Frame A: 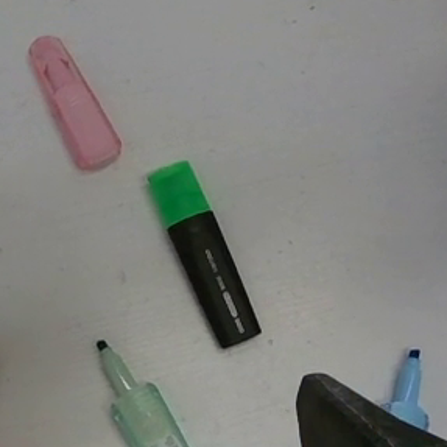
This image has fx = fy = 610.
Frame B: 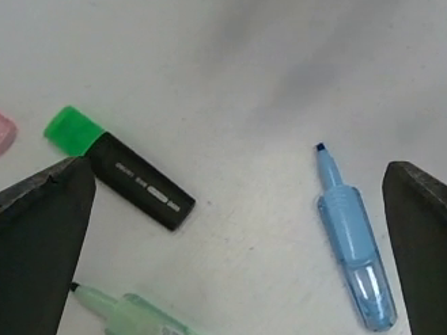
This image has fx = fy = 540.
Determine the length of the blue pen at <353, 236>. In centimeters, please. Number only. 11.7
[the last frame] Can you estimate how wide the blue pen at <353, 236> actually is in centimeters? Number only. 2.5
